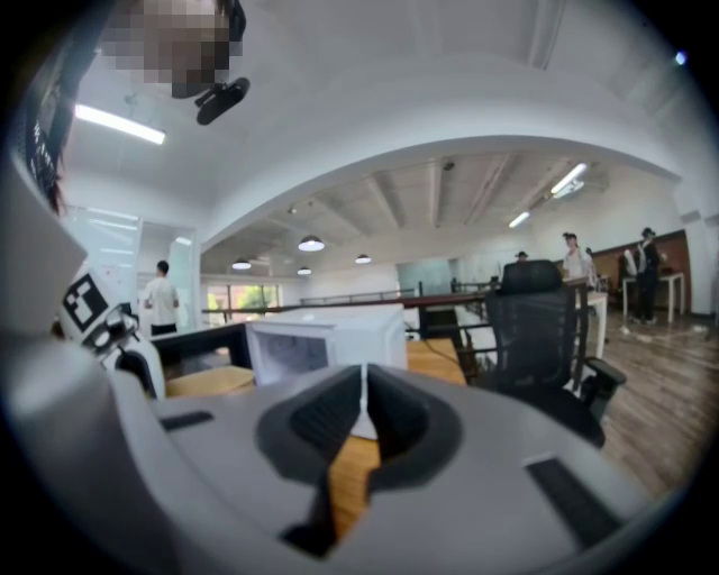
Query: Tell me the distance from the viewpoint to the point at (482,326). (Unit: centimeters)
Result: 101.8 centimeters.
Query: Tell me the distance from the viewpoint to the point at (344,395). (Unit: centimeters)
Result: 8.5 centimeters.
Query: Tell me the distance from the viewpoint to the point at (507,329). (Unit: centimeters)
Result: 70.3 centimeters.
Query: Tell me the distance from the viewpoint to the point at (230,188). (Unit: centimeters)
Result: 197.9 centimeters.
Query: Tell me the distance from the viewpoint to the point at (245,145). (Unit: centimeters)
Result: 188.3 centimeters.
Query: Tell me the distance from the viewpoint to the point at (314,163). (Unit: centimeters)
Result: 139.9 centimeters.
